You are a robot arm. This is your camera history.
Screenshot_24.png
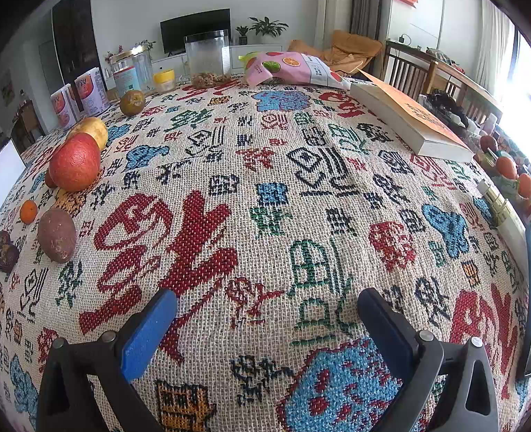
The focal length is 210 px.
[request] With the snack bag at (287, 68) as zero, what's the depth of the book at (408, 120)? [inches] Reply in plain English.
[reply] Just about -3.9 in.
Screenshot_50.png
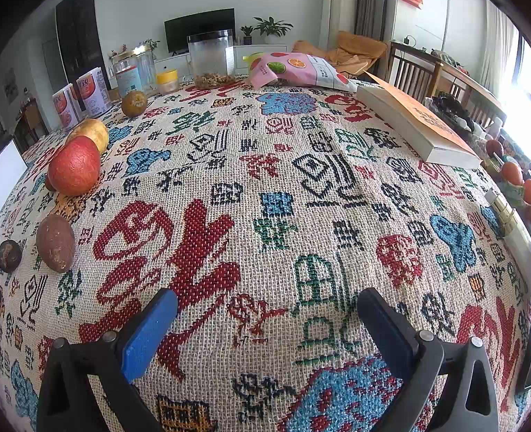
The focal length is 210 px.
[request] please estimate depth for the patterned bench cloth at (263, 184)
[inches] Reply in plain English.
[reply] It's 6.4 in away.
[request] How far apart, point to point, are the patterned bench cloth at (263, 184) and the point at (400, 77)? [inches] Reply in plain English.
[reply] 85.9 in or so.
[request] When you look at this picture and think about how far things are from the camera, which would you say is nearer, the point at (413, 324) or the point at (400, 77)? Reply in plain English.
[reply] The closer one is the point at (413, 324).
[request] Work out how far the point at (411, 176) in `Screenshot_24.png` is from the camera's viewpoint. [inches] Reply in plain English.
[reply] 7.0 in from the camera.
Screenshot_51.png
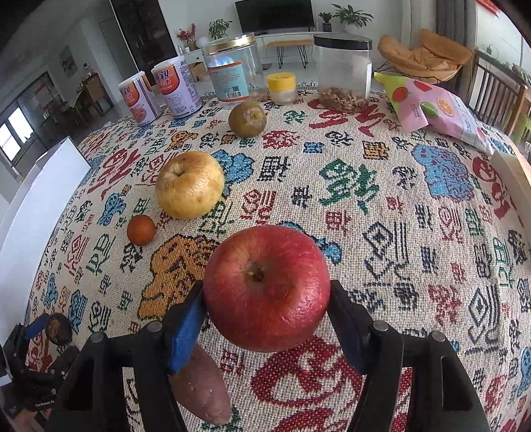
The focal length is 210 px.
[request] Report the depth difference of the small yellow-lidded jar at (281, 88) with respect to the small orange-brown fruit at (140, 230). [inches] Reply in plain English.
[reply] The small yellow-lidded jar at (281, 88) is farther by 4.3 in.
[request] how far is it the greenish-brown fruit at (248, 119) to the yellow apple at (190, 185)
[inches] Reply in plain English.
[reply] About 4.9 in apart.
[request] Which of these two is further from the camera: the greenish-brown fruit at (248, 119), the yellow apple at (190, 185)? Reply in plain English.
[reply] The greenish-brown fruit, I'd say.
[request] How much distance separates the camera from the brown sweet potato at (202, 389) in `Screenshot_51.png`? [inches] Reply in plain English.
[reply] It's about 3.5 in away.
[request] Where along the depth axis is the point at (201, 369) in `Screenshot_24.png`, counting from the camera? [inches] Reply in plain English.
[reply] About 3.3 in.
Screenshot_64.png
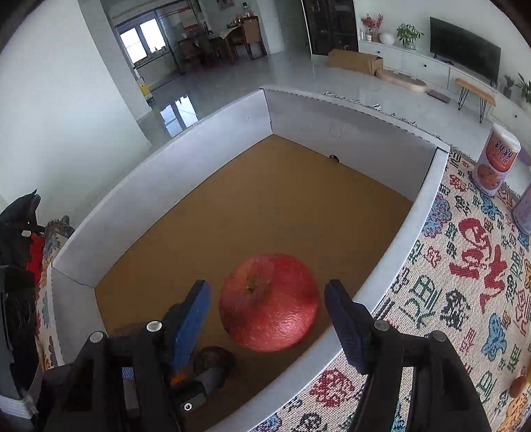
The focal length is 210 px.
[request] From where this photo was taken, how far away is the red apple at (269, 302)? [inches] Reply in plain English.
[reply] 3.5 in or so.
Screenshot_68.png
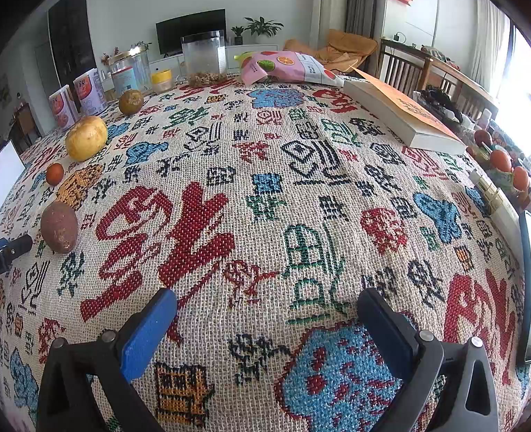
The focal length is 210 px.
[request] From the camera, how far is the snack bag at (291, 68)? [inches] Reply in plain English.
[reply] 12.6 in, roughly.
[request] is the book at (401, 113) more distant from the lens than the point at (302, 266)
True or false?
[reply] true
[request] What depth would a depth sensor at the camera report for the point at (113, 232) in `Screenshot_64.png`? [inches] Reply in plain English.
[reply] Approximately 10.6 in.
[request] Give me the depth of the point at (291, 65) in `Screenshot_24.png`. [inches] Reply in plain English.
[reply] Its depth is about 12.2 in.
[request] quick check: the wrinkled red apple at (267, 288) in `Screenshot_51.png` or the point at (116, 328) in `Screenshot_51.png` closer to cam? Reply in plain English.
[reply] The wrinkled red apple at (267, 288) in `Screenshot_51.png` is closest.
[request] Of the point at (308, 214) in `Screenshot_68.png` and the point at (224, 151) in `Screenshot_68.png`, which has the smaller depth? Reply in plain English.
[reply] That would be the point at (308, 214) in `Screenshot_68.png`.
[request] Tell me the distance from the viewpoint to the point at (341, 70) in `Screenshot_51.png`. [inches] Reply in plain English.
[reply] About 9.3 in.
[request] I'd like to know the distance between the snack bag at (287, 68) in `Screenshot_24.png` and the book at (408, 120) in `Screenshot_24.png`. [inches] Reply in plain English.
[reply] It's about 8.7 in.
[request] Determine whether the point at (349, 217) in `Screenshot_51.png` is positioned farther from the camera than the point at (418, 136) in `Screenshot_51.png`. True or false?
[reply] false
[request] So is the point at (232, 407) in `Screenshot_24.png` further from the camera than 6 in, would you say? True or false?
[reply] false
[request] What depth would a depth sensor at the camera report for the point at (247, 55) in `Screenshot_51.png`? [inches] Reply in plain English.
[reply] Roughly 10.5 in from the viewpoint.
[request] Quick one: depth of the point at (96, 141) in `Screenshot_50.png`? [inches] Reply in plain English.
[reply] About 7.7 in.
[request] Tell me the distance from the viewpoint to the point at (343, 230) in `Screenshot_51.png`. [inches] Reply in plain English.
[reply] Roughly 6.7 in from the viewpoint.
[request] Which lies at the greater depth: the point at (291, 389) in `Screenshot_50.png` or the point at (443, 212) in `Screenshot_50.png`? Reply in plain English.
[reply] That's the point at (443, 212) in `Screenshot_50.png`.
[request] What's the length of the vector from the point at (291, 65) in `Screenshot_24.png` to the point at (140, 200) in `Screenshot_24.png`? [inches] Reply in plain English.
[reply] The distance is about 13.2 in.
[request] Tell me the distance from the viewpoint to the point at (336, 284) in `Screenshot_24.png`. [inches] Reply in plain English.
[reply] Looks like 4.4 in.
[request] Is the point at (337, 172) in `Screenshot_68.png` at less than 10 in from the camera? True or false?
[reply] true
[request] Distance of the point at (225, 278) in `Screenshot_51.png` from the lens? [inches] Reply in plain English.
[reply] 3.5 in from the camera.
